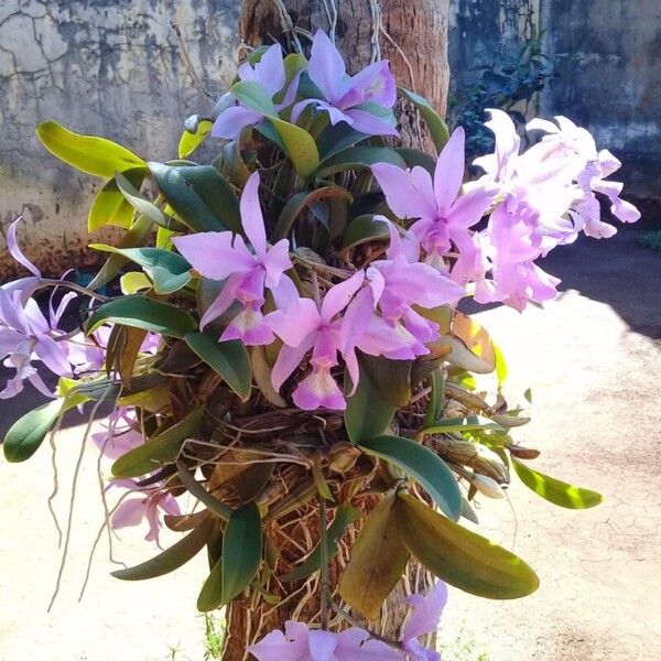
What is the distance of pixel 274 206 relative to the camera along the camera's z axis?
598mm

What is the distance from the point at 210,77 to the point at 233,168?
3554 mm

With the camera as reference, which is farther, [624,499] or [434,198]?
[624,499]

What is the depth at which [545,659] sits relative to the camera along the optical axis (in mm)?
1474

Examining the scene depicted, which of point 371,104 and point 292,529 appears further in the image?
point 292,529

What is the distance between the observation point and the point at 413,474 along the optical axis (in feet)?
1.73

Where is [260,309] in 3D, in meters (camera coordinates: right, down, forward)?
(-0.04, -0.01, 0.49)

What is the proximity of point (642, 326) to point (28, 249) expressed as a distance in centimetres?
276

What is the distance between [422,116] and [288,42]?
5.2 inches

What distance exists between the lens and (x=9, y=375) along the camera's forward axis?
2723mm

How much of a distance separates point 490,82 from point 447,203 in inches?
187

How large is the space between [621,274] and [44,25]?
3.00 m

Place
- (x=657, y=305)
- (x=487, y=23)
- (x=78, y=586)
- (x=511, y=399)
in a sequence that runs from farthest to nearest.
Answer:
(x=487, y=23)
(x=657, y=305)
(x=511, y=399)
(x=78, y=586)

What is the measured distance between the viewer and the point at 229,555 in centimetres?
56

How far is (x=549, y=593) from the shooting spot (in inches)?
65.1

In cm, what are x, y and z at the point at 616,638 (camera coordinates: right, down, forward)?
(56, 61, 152)

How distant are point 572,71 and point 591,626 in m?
4.42

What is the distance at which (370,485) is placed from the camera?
0.64 meters

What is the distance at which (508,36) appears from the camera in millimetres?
5078

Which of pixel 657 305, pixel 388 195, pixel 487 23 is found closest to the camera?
pixel 388 195

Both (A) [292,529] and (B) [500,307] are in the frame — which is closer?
(A) [292,529]

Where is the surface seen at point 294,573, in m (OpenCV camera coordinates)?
(-0.03, 0.21, 0.66)

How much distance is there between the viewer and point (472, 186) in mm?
594
